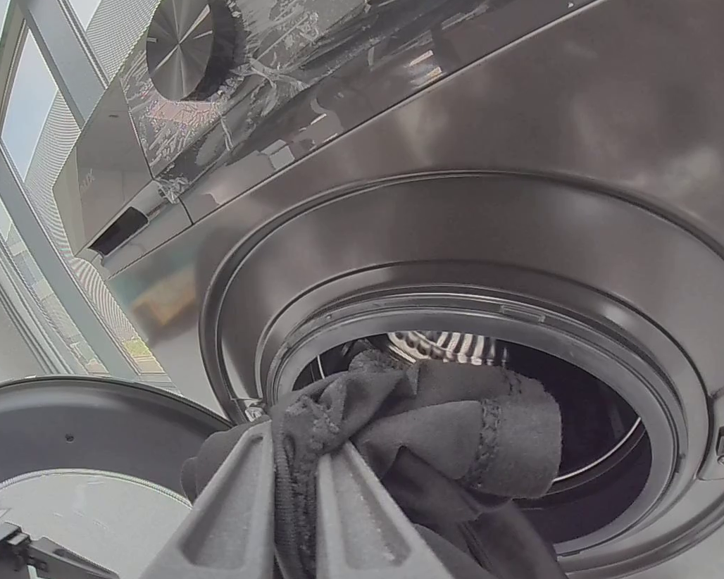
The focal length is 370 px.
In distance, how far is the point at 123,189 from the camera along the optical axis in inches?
8.75

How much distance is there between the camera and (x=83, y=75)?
0.917 metres

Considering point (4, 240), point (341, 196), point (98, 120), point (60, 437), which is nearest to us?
point (341, 196)

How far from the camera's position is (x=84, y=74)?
0.921m

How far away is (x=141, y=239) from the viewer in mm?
260

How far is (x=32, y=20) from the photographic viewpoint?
2.482 ft

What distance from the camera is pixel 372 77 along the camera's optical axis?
0.133 metres

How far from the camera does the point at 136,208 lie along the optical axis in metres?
0.231

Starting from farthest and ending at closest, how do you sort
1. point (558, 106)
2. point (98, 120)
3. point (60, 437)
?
point (60, 437), point (98, 120), point (558, 106)

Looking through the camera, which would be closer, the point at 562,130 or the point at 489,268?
the point at 562,130

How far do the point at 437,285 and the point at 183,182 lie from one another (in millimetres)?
163

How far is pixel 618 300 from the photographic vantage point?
164 mm

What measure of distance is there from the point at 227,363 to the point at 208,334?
0.124ft

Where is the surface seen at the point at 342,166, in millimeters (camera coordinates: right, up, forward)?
(-8, 57, 164)

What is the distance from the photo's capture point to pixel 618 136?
0.119m

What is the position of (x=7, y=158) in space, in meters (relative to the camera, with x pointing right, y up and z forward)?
(-2.390, 0.834, 1.645)

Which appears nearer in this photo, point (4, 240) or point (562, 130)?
point (562, 130)

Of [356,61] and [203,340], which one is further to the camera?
[203,340]

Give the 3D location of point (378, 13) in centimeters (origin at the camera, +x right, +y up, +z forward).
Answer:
(1.0, 10.1, 11.4)

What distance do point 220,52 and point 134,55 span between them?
0.092 meters

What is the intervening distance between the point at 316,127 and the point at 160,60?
0.094 meters

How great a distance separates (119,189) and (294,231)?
146 millimetres

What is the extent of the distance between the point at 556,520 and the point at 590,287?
0.927 feet
